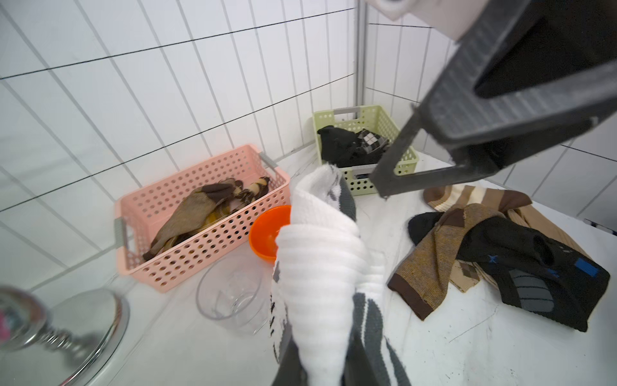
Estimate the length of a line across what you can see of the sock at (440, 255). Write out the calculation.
Actual size ≈ 20.2 cm
Endpoints: (407, 302), (477, 204)
Apparent size = √((477 - 407)² + (302 - 204)²) = 120 px
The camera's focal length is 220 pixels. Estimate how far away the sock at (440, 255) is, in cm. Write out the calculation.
Depth = focal length · actual size / apparent size = 220 · 20.2 / 120 = 37.0 cm
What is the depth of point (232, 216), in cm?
38.3
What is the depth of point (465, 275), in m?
0.346
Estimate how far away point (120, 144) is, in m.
0.421
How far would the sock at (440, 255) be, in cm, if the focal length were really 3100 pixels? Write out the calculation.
Depth = focal length · actual size / apparent size = 3100 · 20.2 / 120 = 521.8 cm
